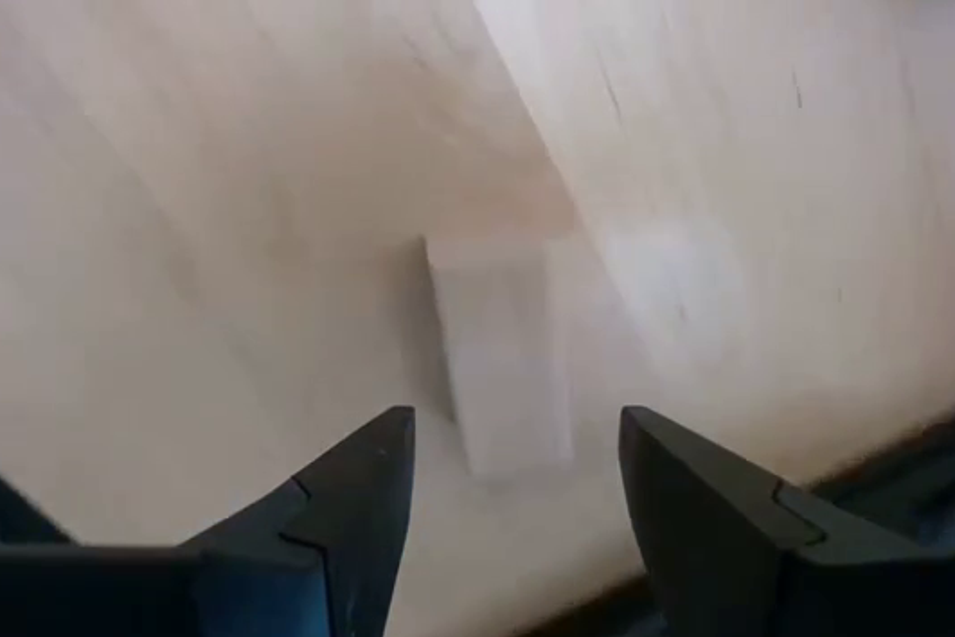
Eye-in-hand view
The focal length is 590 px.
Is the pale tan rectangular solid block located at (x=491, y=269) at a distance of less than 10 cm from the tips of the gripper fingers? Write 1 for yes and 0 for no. 1
